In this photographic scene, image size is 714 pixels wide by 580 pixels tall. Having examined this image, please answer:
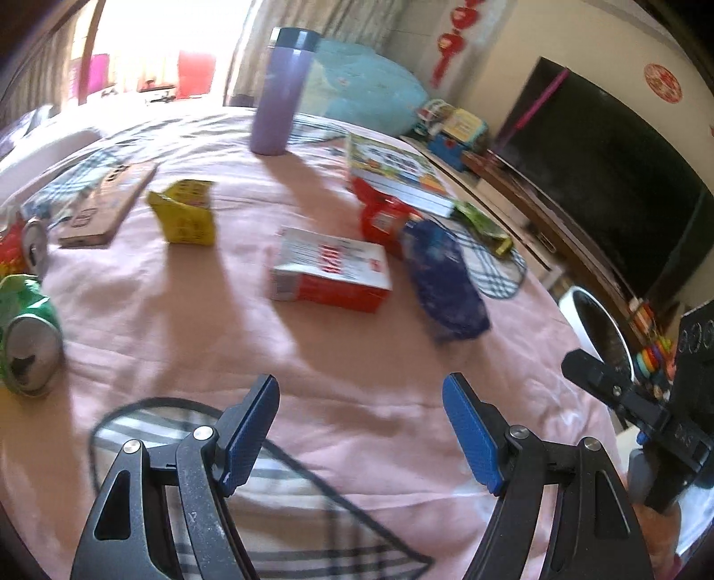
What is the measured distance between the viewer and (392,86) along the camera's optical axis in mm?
1337

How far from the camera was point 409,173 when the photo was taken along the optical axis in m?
0.414

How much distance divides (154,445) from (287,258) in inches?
6.06

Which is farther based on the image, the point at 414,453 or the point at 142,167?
the point at 142,167

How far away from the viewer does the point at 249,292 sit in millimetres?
209

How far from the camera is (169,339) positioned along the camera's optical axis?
16.0 centimetres

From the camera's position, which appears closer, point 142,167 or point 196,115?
point 142,167

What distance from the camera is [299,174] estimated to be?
14.14 inches

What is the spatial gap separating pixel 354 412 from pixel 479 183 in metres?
1.367

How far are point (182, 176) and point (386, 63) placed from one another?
1.734 m

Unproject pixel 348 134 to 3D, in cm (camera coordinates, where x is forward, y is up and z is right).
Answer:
(45.8, 30.5, -1.5)

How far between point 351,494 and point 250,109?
0.724 metres

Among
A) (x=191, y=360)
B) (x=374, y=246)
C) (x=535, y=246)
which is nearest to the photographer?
(x=191, y=360)

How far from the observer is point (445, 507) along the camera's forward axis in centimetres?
13.9

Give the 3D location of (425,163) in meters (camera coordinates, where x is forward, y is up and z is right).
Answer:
(0.483, 0.260, 0.131)

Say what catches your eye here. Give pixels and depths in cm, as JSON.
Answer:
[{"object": "bed", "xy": [357, 379], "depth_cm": 19.0}, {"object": "yellow packet", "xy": [185, 216], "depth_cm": 19.2}, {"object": "red packet", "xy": [379, 218], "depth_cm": 26.2}, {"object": "upright purple flask", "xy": [279, 93], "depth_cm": 31.1}, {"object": "picture book", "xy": [397, 174], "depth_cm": 39.2}]

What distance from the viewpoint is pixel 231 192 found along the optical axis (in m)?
0.288

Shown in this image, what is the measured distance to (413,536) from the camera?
121 mm
